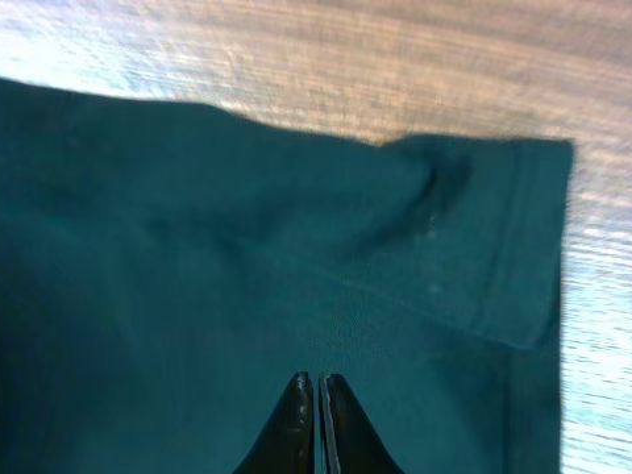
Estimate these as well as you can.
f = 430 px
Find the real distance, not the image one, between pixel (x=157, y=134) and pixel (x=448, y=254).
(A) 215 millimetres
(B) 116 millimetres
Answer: B
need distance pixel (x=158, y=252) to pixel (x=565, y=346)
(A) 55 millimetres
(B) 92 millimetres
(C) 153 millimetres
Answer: C
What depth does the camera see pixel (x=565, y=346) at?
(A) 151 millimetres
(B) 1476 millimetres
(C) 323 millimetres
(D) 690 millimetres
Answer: A
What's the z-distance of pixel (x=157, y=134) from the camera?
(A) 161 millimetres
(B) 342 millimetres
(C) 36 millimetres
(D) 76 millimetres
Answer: A
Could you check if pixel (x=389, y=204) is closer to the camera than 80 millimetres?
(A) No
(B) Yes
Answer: A
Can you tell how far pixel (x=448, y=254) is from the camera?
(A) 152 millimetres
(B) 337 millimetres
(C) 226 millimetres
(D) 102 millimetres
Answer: A
